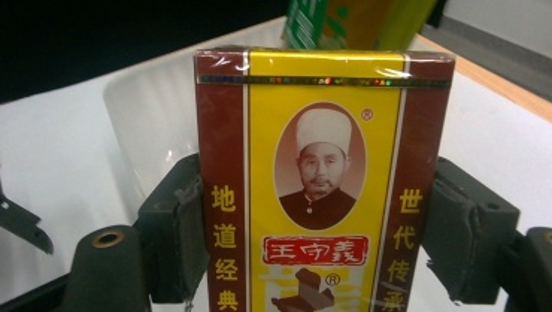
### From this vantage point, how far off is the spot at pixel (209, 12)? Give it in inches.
47.0

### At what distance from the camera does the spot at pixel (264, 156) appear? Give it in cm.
7.9

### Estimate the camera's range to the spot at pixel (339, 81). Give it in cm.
7.4

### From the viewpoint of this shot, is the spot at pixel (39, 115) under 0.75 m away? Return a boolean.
true

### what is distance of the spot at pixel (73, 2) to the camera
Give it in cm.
95.1

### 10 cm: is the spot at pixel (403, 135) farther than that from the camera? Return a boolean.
false

